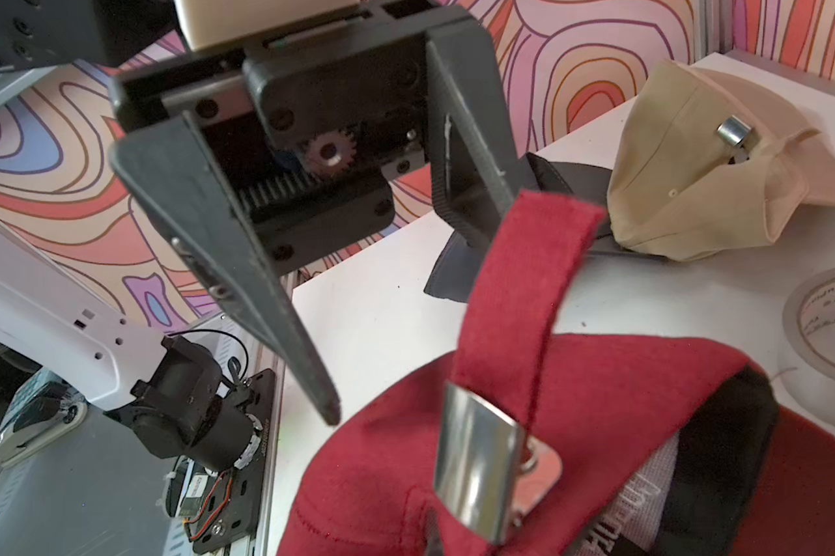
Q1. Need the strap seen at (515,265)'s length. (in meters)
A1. 0.037 m

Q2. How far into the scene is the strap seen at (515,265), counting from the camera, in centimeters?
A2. 8.0 cm

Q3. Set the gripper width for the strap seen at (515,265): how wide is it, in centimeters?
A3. 1.6 cm

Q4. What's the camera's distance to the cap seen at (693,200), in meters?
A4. 0.348 m

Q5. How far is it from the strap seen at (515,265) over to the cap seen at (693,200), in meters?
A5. 0.328 m

